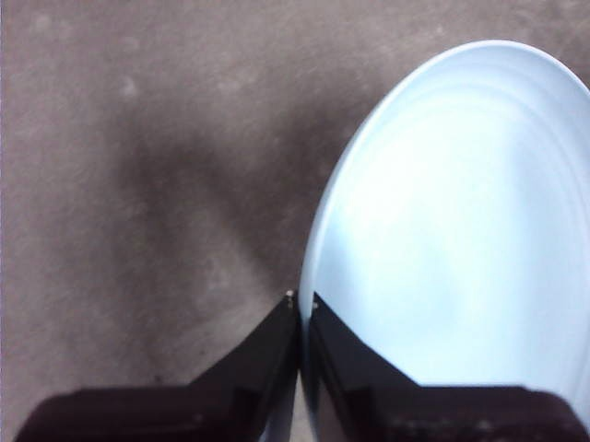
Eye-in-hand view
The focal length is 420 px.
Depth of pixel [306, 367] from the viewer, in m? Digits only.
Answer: 0.116
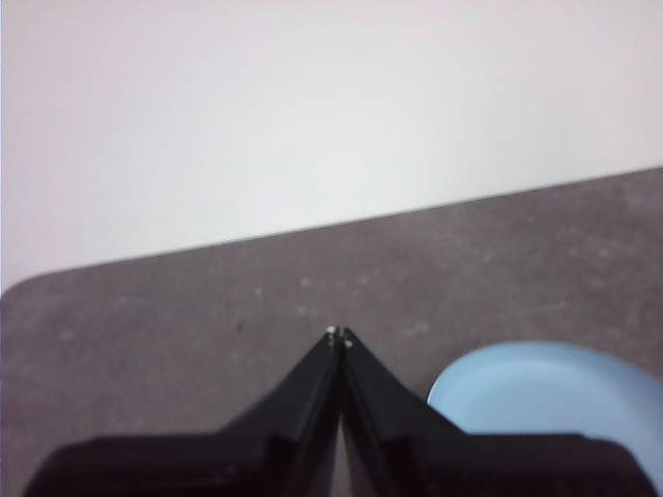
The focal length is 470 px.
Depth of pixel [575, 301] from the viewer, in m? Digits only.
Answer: 0.558
